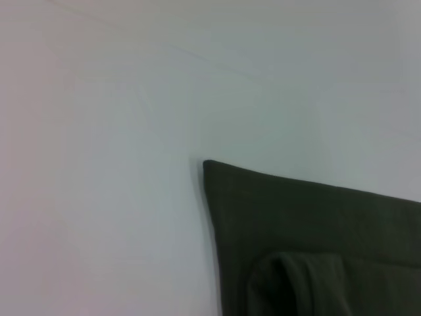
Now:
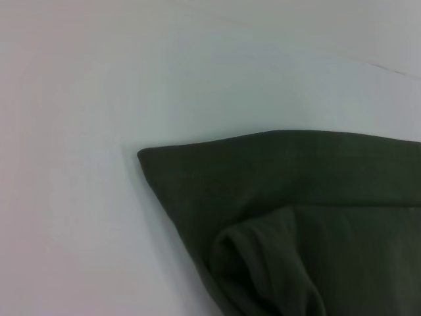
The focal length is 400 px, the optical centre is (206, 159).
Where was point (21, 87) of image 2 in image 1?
[116, 139]
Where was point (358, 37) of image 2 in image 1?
[405, 111]
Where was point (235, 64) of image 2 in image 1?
[295, 129]
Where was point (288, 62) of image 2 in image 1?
[342, 131]
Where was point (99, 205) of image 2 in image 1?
[176, 250]
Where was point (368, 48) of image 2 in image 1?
[415, 122]
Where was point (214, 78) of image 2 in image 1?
[276, 141]
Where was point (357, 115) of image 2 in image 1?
[406, 185]
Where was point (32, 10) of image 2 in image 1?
[127, 73]
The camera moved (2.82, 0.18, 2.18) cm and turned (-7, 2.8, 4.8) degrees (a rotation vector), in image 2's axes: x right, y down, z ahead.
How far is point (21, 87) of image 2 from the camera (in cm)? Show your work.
Same point in image 1: (116, 139)
Lens distortion: small
With the camera's turn undone = (116, 139) rotated by (7, -2.8, -4.8) degrees = (90, 98)
Disparity in x = 90 - 21 = 69 px
Pixels from centre = 90 - 206 = -116 px
Depth = (focal length * move right - pixels from centre * move ahead) / disparity = (400 * 2.82 - (-116) * 2.18) / 69 = (1128 - (-252.88)) / 69 = 1380.88 / 69 = 20.0 cm
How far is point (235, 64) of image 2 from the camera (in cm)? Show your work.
Same point in image 1: (295, 129)
Lens distortion: small
With the camera's turn undone = (295, 129) rotated by (7, -2.8, -4.8) degrees = (271, 73)
Disparity in x = 271 - 235 = 36 px
Pixels from centre = 271 - 206 = 65 px
Depth = (focal length * move right - pixels from centre * move ahead) / disparity = (400 * 2.82 - 65 * 2.18) / 36 = (1128 - 141.7) / 36 = 986.3 / 36 = 27.4 cm
